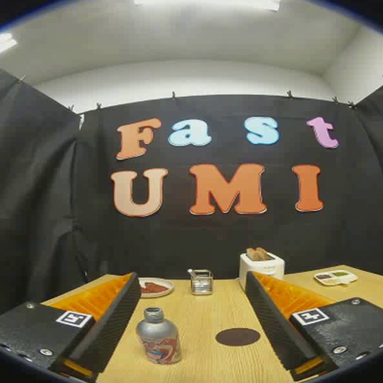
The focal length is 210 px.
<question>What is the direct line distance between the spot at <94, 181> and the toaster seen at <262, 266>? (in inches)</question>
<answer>34.7 inches</answer>
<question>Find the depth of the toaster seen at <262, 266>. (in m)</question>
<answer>0.616 meters</answer>
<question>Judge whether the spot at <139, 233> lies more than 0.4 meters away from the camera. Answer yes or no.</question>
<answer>yes</answer>
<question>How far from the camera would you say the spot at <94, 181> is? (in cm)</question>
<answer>99.5 centimeters</answer>
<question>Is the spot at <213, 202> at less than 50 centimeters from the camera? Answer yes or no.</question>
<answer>no</answer>
